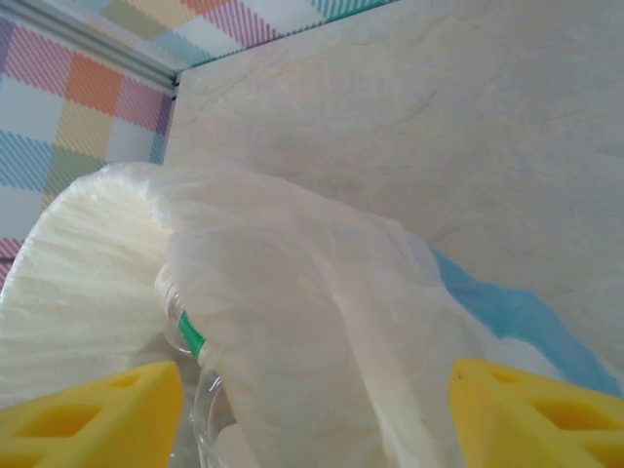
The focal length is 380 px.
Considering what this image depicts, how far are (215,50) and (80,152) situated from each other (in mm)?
317

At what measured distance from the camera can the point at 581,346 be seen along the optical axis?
10.88 inches

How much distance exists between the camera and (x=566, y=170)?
30.0 centimetres

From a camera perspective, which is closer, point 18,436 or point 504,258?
point 18,436

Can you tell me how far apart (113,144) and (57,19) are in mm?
220

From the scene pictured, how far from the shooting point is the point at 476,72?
35.9 centimetres

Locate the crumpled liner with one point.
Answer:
(322, 292)

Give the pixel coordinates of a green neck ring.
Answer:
[195, 336]

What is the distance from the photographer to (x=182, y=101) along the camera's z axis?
72.3 centimetres

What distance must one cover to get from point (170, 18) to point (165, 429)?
66.1 cm

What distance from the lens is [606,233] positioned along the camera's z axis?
0.910 ft

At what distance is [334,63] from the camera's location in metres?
0.480

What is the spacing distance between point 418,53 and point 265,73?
0.820 ft

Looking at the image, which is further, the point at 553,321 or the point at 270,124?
the point at 270,124

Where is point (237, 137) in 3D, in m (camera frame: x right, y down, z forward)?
(-0.108, -0.150, 0.591)

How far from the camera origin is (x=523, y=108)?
32.8 centimetres

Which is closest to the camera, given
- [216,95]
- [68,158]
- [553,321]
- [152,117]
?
[553,321]

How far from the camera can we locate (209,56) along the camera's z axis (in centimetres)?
68.5

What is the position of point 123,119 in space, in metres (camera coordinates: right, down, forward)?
(-0.368, -0.232, 0.761)
